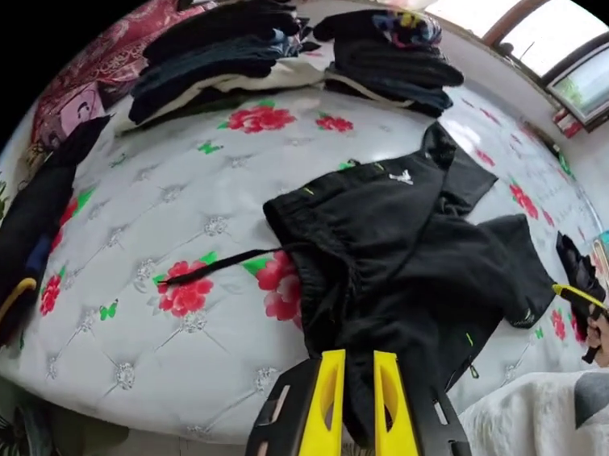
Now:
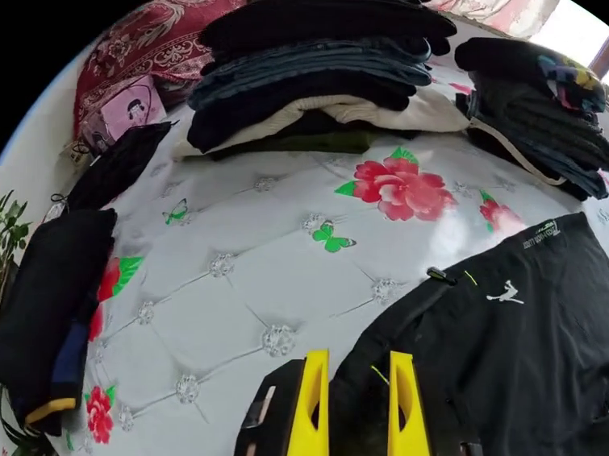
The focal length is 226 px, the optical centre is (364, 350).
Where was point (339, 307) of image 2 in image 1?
[209, 175]
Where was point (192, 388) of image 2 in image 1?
[119, 237]
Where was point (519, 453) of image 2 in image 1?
[341, 234]
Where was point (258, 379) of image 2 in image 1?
[158, 218]
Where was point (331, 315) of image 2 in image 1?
[203, 180]
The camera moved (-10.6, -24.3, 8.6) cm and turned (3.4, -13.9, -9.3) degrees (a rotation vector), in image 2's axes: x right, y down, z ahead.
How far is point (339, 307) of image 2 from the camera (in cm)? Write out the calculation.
Match in image 1: (209, 175)
Lens distortion: too large to triangulate
Depth by eye ≈ 21.0 cm
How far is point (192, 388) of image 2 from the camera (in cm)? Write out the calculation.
Match in image 1: (119, 237)
Lens distortion: too large to triangulate
Depth by eye ≈ 18.3 cm
